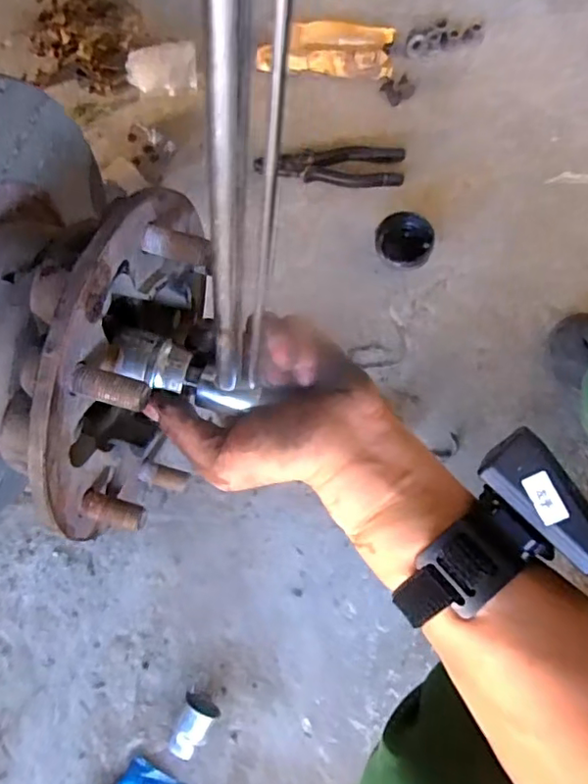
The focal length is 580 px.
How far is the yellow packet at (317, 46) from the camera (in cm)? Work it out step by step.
Opposite edges: (256, 49), (391, 59)
True size across the line of sight ≈ 18.6 cm
Size in pixels = sqrt((391 - 256)^2 + (59 - 49)^2) = 135 px
Distance = focal length * true size / size in pixels = 580 * 18.6 / 135 = 79.9 cm
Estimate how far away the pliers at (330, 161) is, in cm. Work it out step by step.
Opposite edges: (278, 161), (403, 161)
True size across the line of sight ≈ 16.6 cm
Size in pixels = 403 - 278 = 125 px
Distance = focal length * true size / size in pixels = 580 * 16.6 / 125 = 77.0 cm
